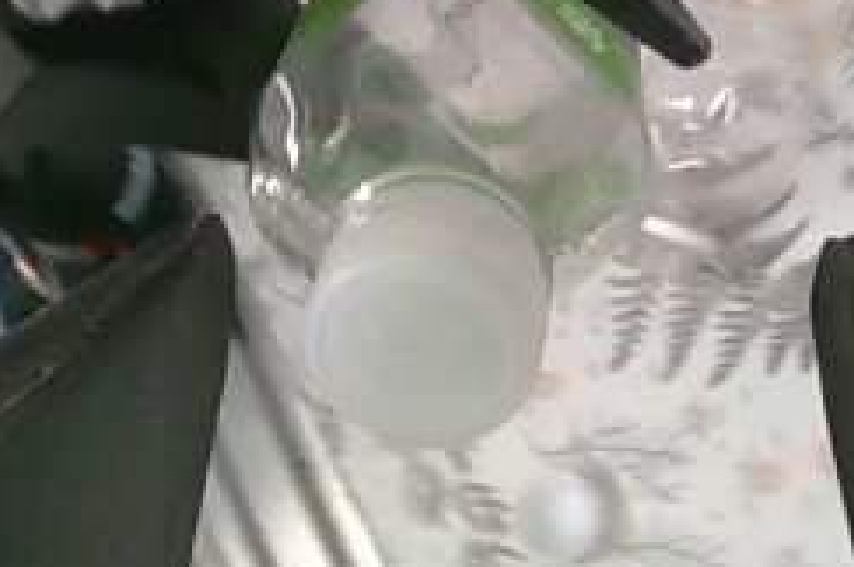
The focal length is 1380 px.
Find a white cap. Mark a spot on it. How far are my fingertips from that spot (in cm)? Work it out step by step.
Where the fingertips would meet: at (519, 259), depth ~ 14.9 cm
White cap: at (425, 295), depth ~ 17.7 cm
Ahead = object depth - fingertip depth = 17.7 - 14.9 = 2.8 cm
Right of the fingertips ~ -1.2 cm
Down from the fingertips ~ 0.8 cm
Straight-line distance = sqrt(ahead**2 + right**2 + down**2) = sqrt(2.8**2 + (-1.2)**2 + 0.8**2) = 3.1 cm
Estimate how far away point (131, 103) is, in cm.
23.7
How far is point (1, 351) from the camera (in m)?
0.106
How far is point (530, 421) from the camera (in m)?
0.505
